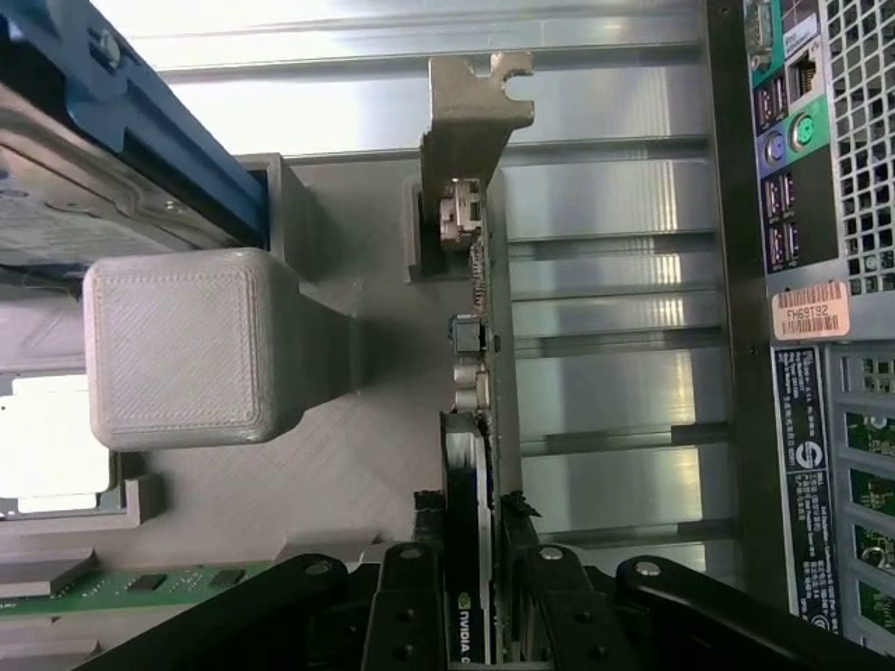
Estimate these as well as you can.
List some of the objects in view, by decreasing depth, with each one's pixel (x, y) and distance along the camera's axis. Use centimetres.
gray plastic block: [44, 572], 20.0 cm
green RAM module: [97, 590], 19.9 cm
green RAM module: [874, 492], 19.1 cm
green RAM module: [870, 434], 19.1 cm
gray plastic block: [214, 347], 7.8 cm

